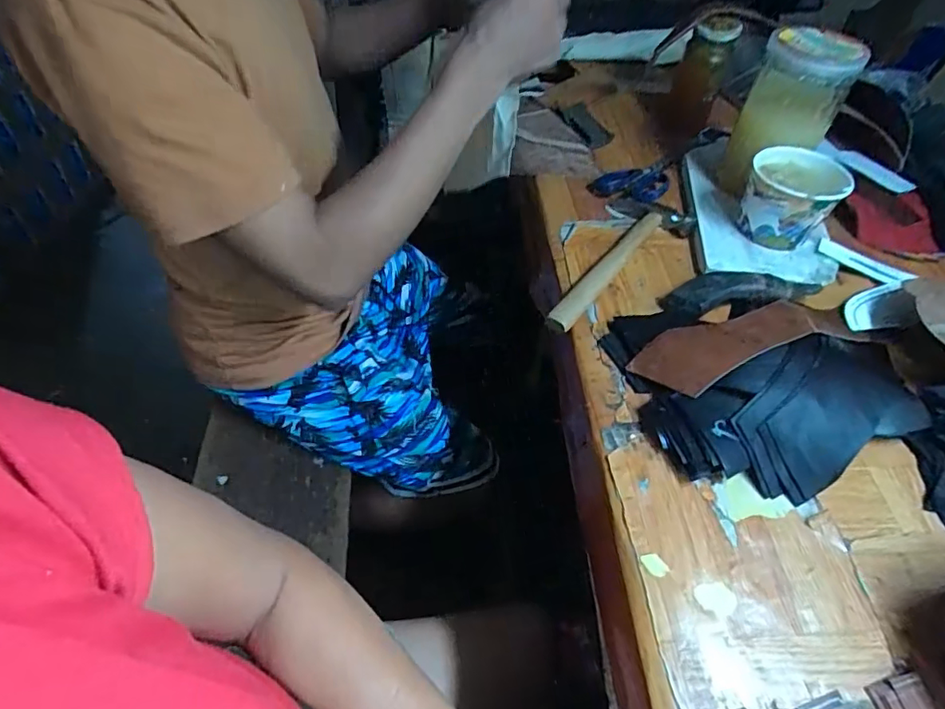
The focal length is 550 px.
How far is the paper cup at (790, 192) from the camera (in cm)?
60.6
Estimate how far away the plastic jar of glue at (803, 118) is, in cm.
62.8
